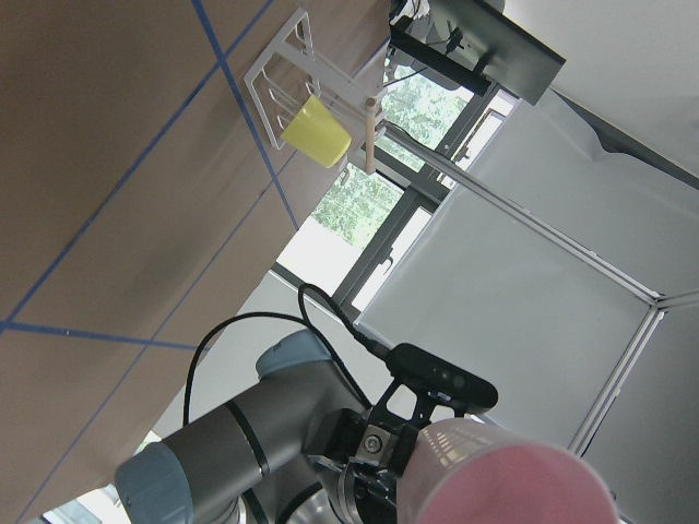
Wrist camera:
Operator: the depth at pixel x=248, y=288?
Robot: 52.1 in.
Operator: Work out which of pixel x=239, y=466 and pixel x=330, y=59 is closer to the camera.
Robot: Pixel x=239, y=466.
Operator: Work out how far pixel x=52, y=213 is from the camera's viewpoint.
Robot: 20.9 in.
Operator: Give me the range from the camera to pixel x=277, y=215.
Robot: 46.4 in.
